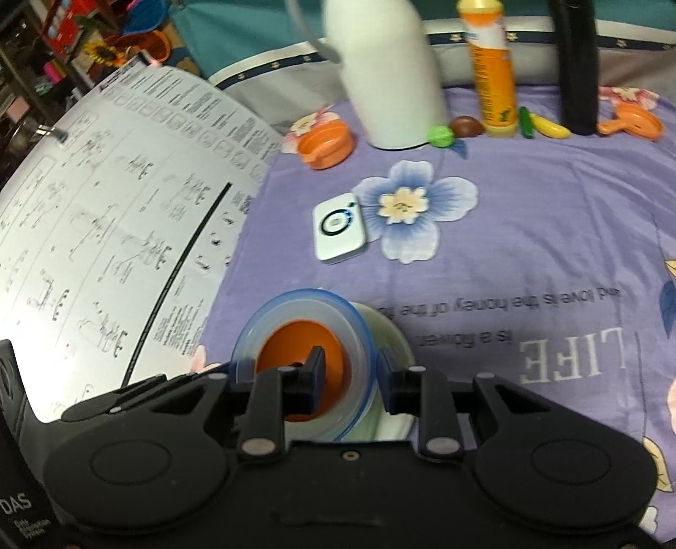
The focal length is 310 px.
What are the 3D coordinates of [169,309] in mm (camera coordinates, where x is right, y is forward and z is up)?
(-272, 417, -47)

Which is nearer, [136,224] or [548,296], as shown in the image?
[548,296]

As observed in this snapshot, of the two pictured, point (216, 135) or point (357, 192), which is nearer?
point (357, 192)

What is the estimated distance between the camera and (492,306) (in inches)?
10.66

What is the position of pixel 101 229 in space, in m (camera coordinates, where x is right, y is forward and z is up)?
(-0.401, 0.386, 0.079)

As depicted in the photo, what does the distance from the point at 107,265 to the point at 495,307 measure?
525mm

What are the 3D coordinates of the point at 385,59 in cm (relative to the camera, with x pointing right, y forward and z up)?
(4.7, 33.0, 28.2)

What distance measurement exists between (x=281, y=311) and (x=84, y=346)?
1.259 ft

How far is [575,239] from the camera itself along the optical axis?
266 mm

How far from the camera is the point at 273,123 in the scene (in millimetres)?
651

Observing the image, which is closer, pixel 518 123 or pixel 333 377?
pixel 333 377

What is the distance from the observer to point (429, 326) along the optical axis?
11.26 inches

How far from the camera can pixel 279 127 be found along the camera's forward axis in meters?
0.659

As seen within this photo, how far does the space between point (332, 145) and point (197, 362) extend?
1.235 feet

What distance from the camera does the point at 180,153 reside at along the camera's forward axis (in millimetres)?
495

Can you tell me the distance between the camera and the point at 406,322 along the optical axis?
297 millimetres

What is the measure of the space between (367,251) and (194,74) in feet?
2.098

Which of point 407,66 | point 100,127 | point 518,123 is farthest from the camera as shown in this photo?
point 100,127

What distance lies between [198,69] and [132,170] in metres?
0.352

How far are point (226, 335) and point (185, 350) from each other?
0.307ft

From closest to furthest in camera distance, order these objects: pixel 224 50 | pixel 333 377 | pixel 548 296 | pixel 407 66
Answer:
pixel 333 377, pixel 548 296, pixel 407 66, pixel 224 50

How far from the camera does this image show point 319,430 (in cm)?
15.4

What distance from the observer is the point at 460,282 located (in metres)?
0.298
